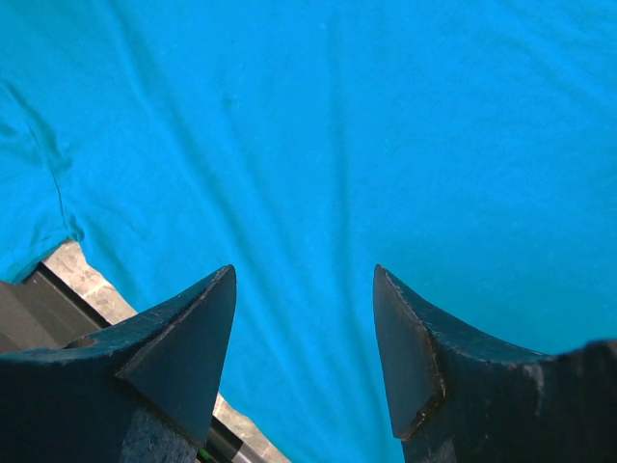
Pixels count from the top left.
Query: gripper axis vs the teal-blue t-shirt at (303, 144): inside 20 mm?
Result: no
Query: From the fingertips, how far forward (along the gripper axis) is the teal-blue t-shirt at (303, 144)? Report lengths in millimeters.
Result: about 124 mm
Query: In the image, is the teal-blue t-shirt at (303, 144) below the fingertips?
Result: no
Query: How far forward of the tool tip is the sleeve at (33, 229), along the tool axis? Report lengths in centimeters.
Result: about 10.6 cm
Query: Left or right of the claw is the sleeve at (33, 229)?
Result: left
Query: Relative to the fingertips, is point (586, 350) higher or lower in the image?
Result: lower
